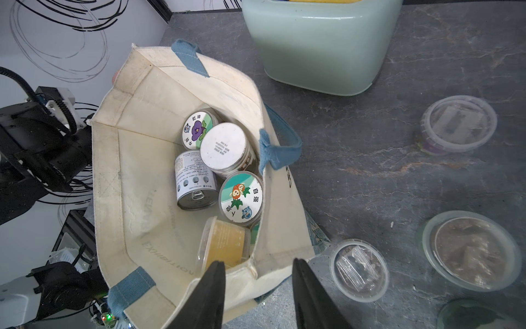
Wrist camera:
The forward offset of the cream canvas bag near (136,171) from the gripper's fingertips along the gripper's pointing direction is 0.19 m.
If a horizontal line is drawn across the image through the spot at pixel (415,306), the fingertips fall above it.
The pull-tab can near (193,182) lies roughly 0.24 m from the fingertips.
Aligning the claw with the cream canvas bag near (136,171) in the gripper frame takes 0.19 m left and 0.05 m down.
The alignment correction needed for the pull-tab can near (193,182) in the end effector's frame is 0.11 m left and 0.08 m down.
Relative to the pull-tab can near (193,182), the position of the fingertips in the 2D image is lower.
